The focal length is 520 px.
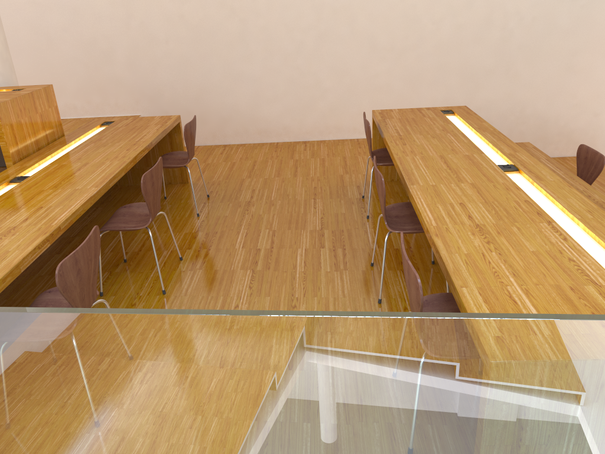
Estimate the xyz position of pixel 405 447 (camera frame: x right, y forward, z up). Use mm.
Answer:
(286, 1460, -613)

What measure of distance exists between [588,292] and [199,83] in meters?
4.78

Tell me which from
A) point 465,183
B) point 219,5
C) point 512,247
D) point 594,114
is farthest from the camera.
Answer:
point 594,114

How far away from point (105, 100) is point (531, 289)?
5202 millimetres

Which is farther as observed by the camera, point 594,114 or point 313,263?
point 594,114

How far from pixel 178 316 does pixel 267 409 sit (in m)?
0.37

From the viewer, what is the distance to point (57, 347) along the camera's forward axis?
144cm

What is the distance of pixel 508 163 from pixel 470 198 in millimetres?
665

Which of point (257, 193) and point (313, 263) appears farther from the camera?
point (257, 193)

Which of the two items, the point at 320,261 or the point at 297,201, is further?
the point at 297,201

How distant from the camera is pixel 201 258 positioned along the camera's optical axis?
11.0 feet

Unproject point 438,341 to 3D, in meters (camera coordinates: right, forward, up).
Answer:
(0.34, 1.31, -0.28)

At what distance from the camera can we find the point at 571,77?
18.0 ft

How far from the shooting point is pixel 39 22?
5.40 metres

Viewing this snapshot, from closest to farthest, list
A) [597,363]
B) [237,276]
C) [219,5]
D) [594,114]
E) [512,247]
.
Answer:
[597,363] → [512,247] → [237,276] → [219,5] → [594,114]

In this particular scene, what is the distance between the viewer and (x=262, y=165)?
5076mm

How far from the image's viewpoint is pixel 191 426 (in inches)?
59.4

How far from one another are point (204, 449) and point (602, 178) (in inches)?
197

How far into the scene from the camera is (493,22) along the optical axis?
5.30 m

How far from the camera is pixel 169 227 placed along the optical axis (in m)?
3.19

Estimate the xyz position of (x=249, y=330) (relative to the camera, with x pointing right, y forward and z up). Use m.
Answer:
(-0.14, 1.35, -0.27)

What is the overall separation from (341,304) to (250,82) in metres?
3.52

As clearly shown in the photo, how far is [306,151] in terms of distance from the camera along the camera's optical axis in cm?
544
